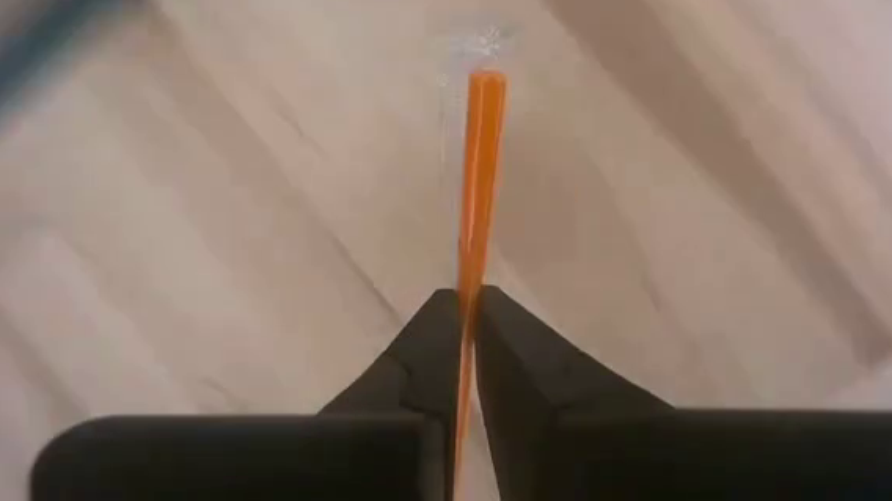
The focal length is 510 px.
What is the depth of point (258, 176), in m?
0.187
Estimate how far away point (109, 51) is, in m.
0.184
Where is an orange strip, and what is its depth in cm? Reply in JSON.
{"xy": [489, 84], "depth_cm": 17.6}
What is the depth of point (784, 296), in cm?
18.0
